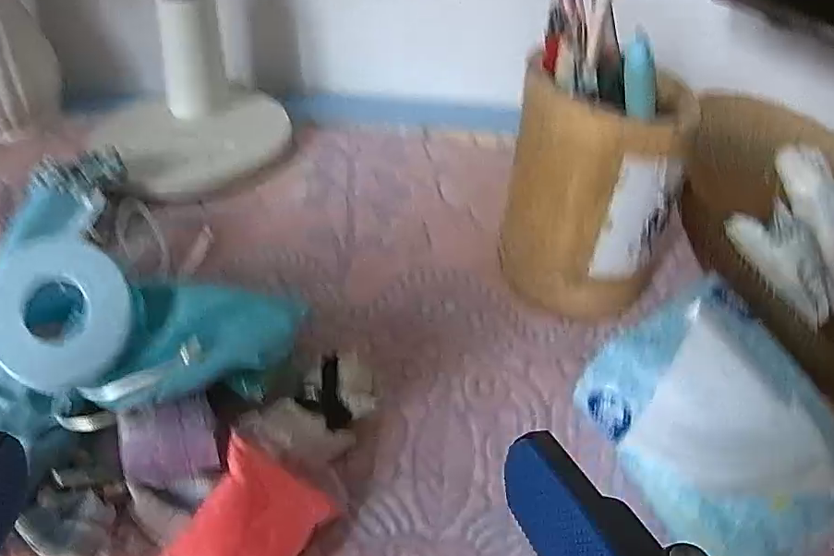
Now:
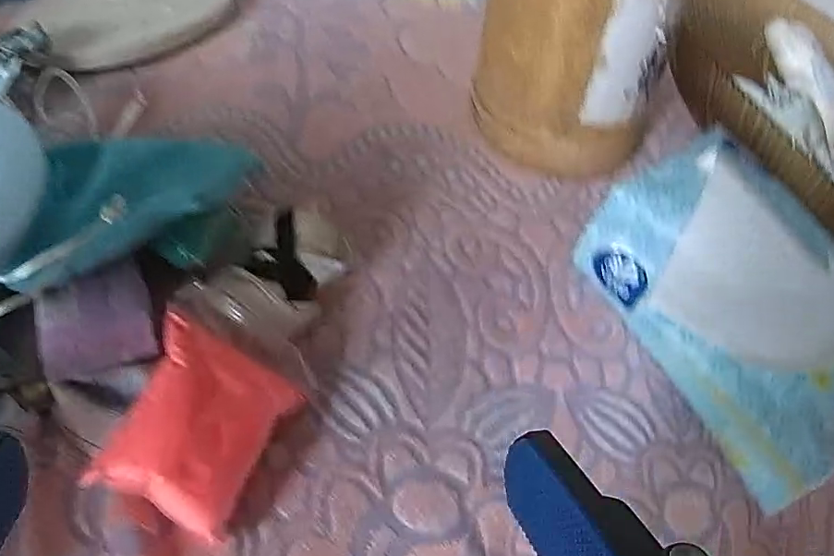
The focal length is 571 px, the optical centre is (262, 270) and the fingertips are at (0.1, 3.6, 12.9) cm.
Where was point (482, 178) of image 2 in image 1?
[502, 322]
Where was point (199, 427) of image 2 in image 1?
[250, 528]
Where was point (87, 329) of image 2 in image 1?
[162, 444]
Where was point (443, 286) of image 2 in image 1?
[459, 420]
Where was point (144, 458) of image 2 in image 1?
[204, 551]
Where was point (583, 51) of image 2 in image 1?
[592, 215]
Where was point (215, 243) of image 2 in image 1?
[272, 378]
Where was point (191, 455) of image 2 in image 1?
[243, 551]
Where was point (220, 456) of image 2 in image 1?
[266, 552]
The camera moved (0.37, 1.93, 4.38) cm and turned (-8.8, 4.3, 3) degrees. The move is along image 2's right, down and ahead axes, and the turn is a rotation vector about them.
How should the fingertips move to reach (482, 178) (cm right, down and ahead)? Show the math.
Match in image 1: (502, 322)
Lens distortion: too large to triangulate
Estimated depth ~ 24.2 cm
Right of the camera ~ 9.9 cm
Down from the camera ~ -4.2 cm
Offset = (right, down, depth) - fingertips = (9.9, -4.2, 24.2) - (0.1, 3.6, 12.9) = (9.8, -7.8, 11.3) cm
Between the fingers? no
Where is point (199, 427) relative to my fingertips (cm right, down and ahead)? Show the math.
Match in image 1: (250, 528)
Lens distortion: too large to triangulate
Estimated depth ~ 15.9 cm
Right of the camera = (x - centre x) * depth / focal length = (199 - 262) * 15.9 / 571 = -1.8 cm
Down from the camera = (y - centre y) * depth / focal length = (427 - 270) * 15.9 / 571 = 4.4 cm
Offset = (right, down, depth) - fingertips = (-1.8, 4.4, 15.9) - (0.1, 3.6, 12.9) = (-1.9, 0.8, 3.0) cm
Between the fingers? no
